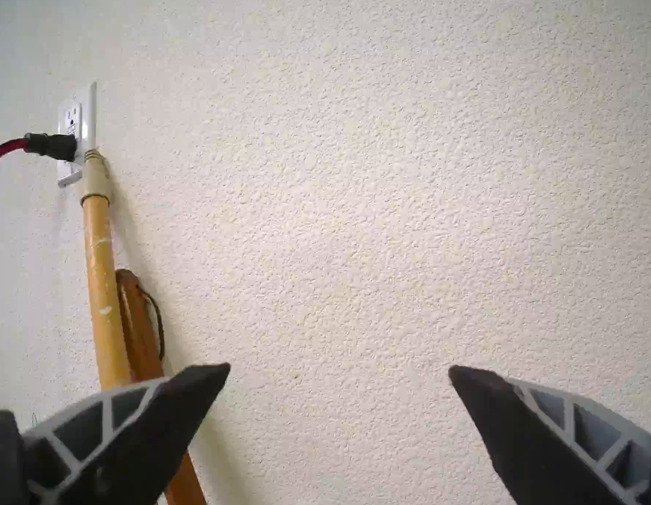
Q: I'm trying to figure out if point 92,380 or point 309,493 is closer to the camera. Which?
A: point 309,493
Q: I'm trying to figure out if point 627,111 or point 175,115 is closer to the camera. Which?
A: point 627,111
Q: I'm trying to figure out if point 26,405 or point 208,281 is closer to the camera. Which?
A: point 208,281
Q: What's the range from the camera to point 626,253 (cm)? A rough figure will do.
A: 22 centimetres
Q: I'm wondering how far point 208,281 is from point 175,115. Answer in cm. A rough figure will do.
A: 17 centimetres
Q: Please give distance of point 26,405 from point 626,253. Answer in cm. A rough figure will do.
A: 68 centimetres
